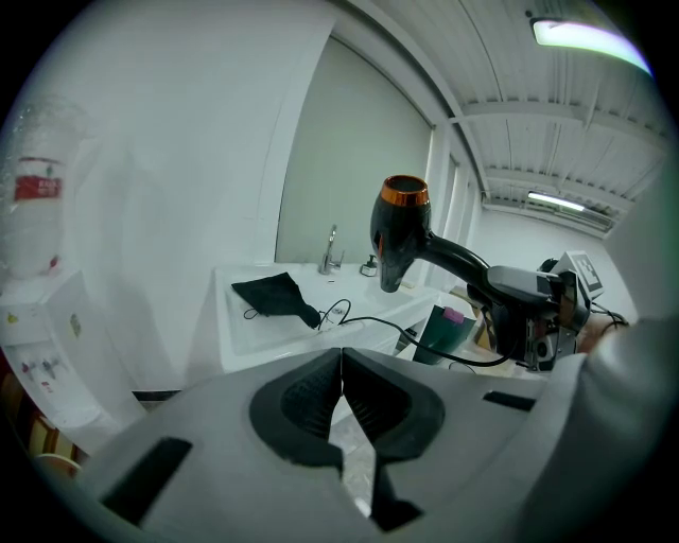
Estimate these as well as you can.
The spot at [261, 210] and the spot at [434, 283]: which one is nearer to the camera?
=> spot at [261, 210]
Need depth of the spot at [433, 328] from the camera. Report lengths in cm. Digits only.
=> 108.9
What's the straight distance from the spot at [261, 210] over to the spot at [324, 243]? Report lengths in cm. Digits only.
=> 48.6
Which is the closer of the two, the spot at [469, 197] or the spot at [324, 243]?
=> spot at [324, 243]
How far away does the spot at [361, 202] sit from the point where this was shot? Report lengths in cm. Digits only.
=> 112.6
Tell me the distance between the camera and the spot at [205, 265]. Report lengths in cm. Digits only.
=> 53.3
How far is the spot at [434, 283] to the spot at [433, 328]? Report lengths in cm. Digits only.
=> 172.3
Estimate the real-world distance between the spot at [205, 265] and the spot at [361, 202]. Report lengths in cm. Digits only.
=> 103.6
